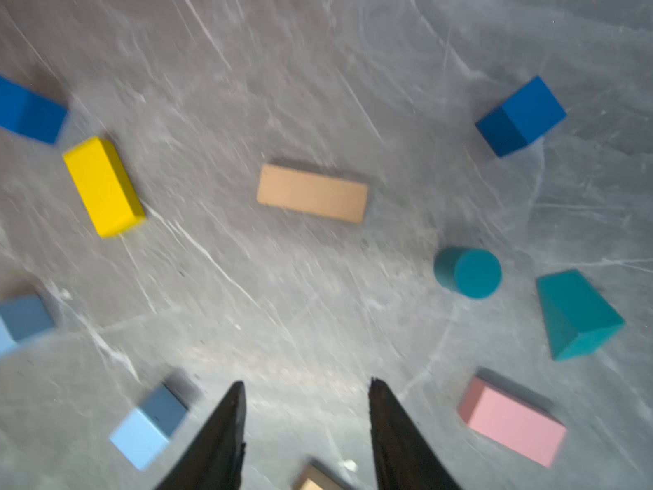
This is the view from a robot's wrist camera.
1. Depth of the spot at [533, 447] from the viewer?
roughly 0.203m
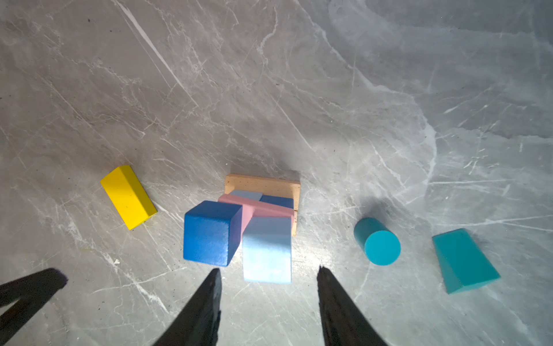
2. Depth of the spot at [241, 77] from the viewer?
roughly 0.197m
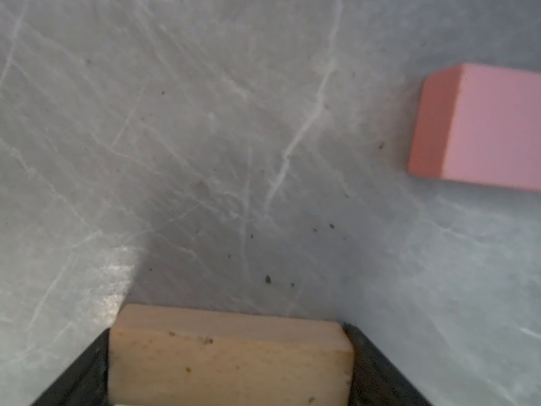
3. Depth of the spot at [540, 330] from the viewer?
roughly 0.115m
